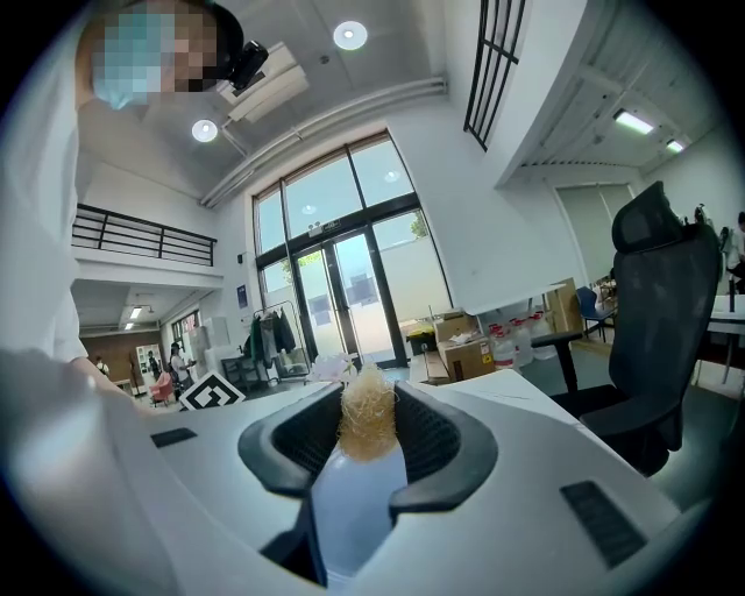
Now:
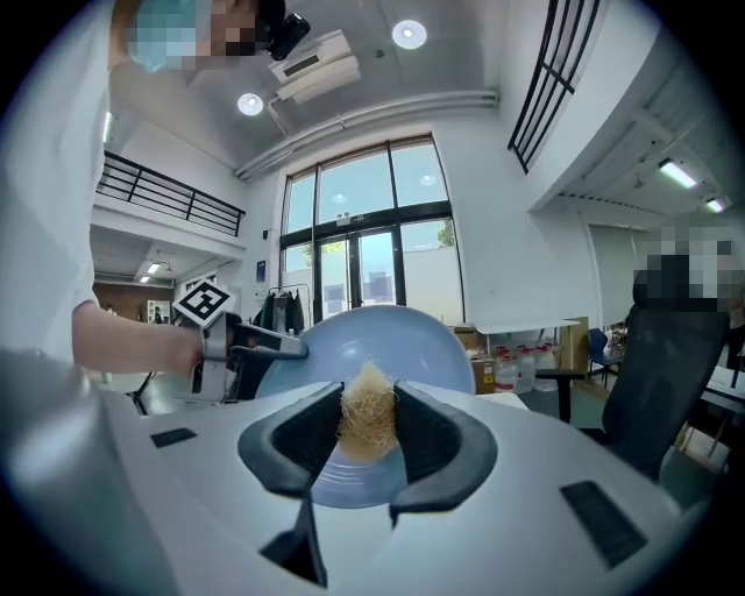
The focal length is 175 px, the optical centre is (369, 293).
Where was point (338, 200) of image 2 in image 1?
[307, 212]
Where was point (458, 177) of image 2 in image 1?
[420, 168]
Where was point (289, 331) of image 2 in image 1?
[280, 351]
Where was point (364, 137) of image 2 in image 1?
[323, 145]
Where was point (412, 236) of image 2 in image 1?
[386, 234]
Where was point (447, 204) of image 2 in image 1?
[414, 195]
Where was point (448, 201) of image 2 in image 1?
[415, 193]
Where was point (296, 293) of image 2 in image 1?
[281, 312]
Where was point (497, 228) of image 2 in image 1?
[467, 210]
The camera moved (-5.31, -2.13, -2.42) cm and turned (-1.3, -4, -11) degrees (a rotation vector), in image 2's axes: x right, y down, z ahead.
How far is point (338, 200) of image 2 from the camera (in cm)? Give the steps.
Match in image 1: (307, 212)
Lens distortion: too large to triangulate
Depth by eye ≈ 325.1 cm
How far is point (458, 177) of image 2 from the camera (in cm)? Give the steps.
Match in image 1: (420, 168)
Lens distortion: too large to triangulate
Depth by eye ≈ 231.9 cm
